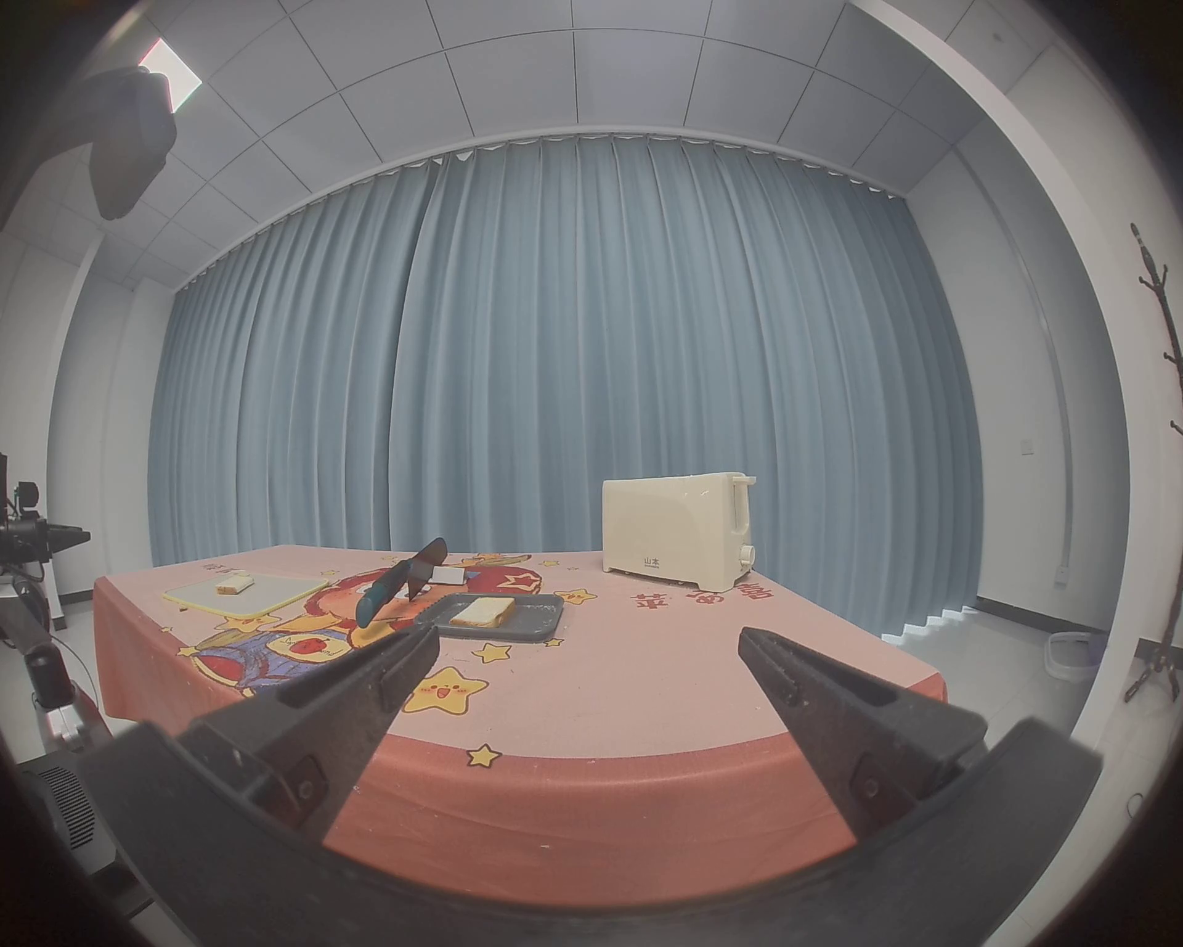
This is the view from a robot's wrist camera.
Judging from the image, the toaster is about 234 millimetres long.
The span of the toaster from edge to edge is 150 millimetres.
The camera depth at the bread @ (487, 613) is 334 millimetres.
